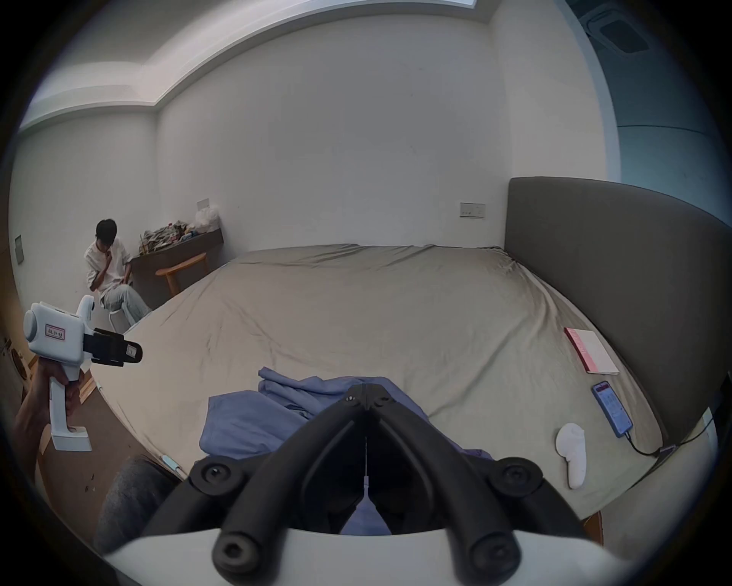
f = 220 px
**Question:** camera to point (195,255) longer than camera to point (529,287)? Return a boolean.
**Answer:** true

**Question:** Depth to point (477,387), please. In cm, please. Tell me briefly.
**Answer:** Roughly 40.2 centimetres from the viewpoint.

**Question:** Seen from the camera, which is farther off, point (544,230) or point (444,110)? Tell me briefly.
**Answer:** My answer is point (444,110).

